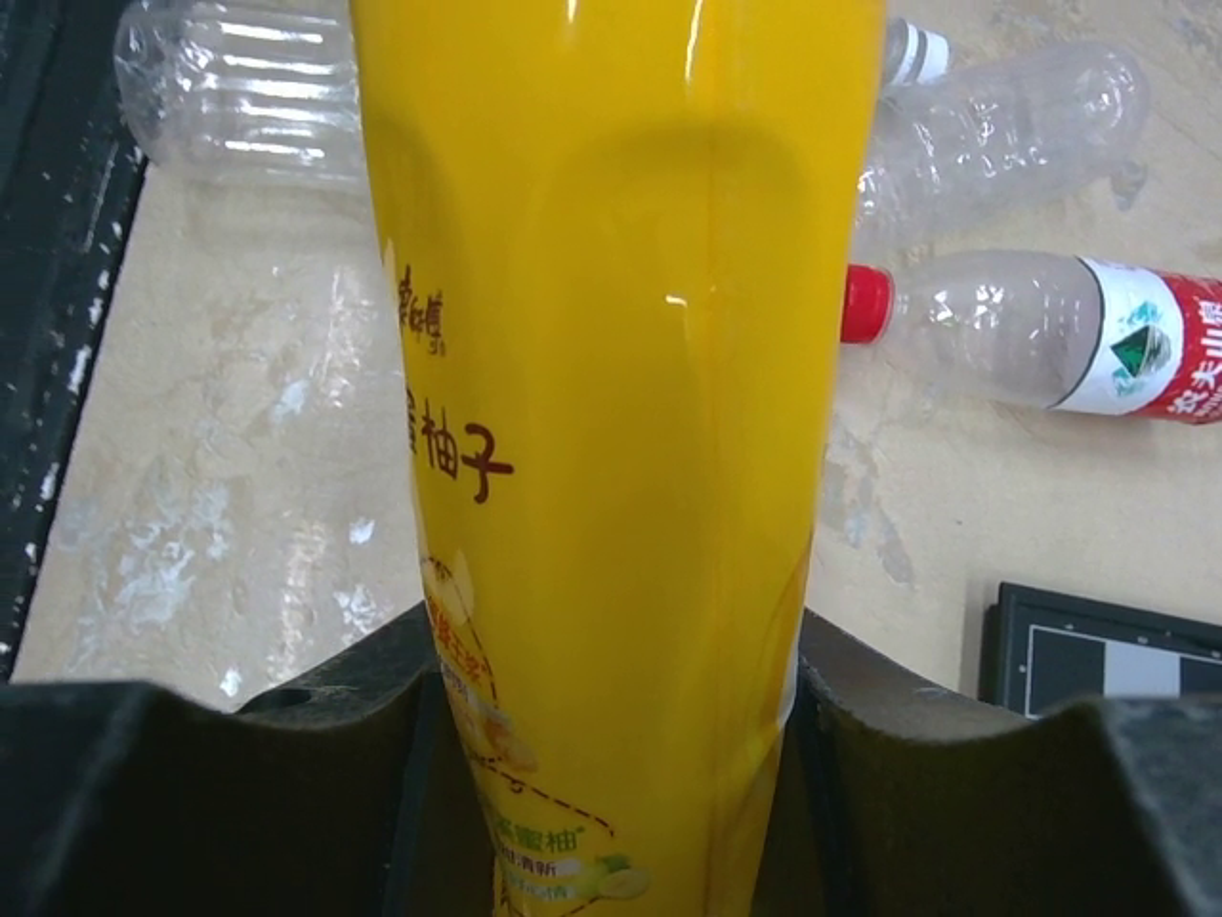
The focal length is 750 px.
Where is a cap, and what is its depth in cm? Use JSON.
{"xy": [871, 287], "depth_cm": 29.6}
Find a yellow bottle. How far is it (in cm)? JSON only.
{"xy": [613, 180], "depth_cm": 5.0}
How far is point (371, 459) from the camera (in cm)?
29.3
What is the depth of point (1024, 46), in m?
0.391
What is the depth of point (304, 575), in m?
0.281
